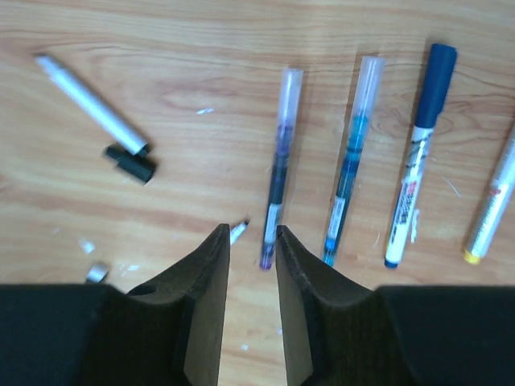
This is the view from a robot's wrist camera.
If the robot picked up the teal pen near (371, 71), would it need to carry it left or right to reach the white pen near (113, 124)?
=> left
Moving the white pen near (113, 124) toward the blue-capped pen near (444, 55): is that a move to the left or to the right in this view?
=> right
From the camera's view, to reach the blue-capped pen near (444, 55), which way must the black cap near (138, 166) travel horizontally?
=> right
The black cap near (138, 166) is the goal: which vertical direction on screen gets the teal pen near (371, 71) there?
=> down
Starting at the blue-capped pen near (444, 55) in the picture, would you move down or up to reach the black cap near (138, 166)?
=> down
